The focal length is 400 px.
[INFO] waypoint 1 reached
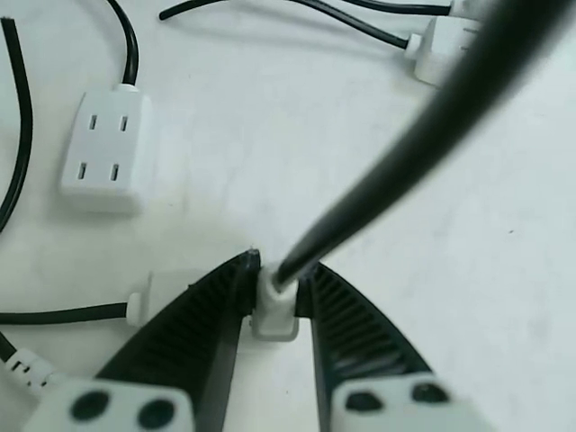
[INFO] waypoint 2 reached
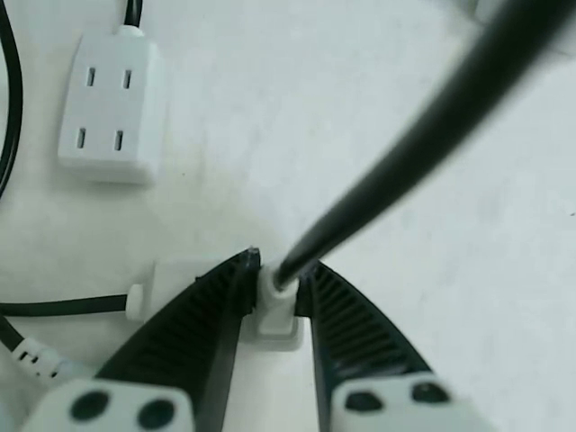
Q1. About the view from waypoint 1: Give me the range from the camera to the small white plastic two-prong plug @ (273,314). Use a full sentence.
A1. The estimated depth of the small white plastic two-prong plug @ (273,314) from the camera is 12.3 centimetres.

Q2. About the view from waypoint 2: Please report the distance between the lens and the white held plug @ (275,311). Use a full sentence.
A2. The depth at the white held plug @ (275,311) is 12.1 centimetres.

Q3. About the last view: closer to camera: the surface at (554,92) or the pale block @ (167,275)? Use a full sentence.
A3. Between the surface at (554,92) and the pale block @ (167,275), the lens is nearest to the pale block @ (167,275).

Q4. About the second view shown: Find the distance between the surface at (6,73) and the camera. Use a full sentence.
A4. Relative to the camera, the surface at (6,73) sits at a depth of 14.4 centimetres.

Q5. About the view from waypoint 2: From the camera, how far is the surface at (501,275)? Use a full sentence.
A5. The surface at (501,275) has a depth from the camera of 14.3 centimetres.

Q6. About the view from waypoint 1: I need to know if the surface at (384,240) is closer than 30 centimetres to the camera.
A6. Yep

